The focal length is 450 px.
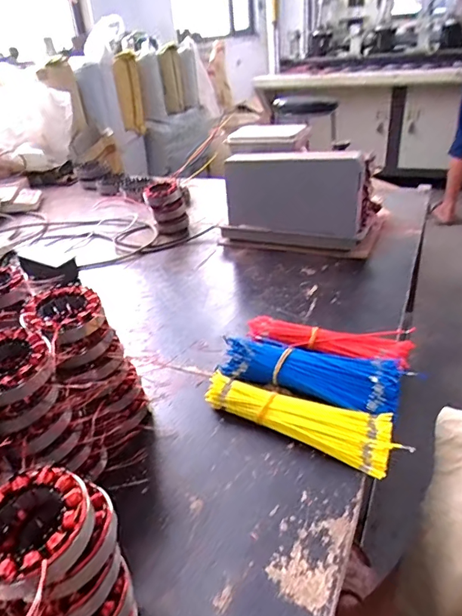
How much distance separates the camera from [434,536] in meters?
0.52

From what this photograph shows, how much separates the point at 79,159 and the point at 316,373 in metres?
1.56

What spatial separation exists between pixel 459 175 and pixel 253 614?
226.5cm

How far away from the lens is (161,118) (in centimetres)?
235.5

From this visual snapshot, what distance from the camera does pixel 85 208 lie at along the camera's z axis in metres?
1.35

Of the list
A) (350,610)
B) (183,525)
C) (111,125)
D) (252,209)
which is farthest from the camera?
(111,125)

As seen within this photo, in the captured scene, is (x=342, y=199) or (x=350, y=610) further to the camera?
(x=342, y=199)

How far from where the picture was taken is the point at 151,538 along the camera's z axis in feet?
1.54

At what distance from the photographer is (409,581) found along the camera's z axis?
1.779 feet

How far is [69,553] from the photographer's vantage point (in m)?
0.31

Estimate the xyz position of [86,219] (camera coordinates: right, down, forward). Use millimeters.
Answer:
(-407, -248, 1276)

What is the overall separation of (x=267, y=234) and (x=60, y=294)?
57.7 cm

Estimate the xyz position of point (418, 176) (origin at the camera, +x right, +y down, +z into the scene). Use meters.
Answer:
(1.077, -0.754, 2.608)

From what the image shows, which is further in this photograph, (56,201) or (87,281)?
(56,201)

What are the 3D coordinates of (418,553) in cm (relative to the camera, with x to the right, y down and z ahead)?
(22.3, 29.1, 53.8)

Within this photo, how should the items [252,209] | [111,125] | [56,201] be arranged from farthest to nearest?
1. [111,125]
2. [56,201]
3. [252,209]

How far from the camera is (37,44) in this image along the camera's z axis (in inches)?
95.10

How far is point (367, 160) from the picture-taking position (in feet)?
3.02

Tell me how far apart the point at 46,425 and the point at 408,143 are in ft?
8.93

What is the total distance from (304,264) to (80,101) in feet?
4.74

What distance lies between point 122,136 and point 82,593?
209.6 centimetres

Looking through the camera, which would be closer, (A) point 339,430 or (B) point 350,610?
(A) point 339,430

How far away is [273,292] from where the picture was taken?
2.825 ft
